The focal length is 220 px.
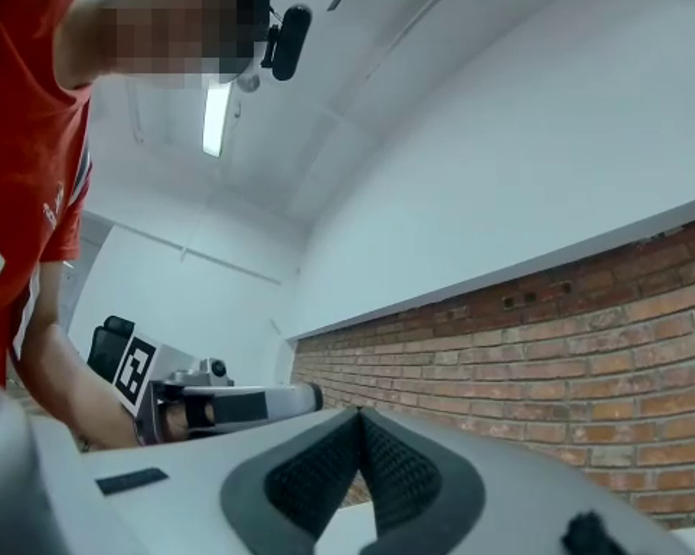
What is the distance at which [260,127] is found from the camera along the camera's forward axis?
212.1 cm

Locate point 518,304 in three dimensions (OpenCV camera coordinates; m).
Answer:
(0.562, 0.079, 0.598)

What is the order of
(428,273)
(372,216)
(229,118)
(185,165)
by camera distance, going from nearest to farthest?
1. (428,273)
2. (372,216)
3. (229,118)
4. (185,165)

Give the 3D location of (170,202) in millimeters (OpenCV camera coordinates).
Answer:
(-2356, -1049, 2456)

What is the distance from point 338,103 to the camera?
1.797 m

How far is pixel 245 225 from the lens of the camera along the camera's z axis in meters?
2.888

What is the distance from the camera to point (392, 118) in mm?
1771

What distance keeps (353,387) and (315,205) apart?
244.8 centimetres

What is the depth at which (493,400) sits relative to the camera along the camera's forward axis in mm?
542

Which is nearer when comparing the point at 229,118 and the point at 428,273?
the point at 428,273

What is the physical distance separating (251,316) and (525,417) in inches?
105.81

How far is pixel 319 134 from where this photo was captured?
2138mm

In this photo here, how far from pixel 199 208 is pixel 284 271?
4.828 feet

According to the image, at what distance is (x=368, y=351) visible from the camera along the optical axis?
125.1 cm

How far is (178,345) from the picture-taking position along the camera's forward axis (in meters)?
1.998

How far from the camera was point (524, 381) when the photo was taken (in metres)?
0.487

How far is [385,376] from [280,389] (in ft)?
3.324

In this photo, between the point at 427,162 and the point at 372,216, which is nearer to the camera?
the point at 427,162

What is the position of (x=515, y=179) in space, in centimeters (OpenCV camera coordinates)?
(57.9, -35.9, 62.1)

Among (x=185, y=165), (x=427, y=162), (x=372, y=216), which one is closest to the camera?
(x=427, y=162)

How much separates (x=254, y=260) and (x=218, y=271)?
0.486 m

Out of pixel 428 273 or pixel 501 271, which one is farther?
pixel 428 273

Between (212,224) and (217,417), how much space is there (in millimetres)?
3157
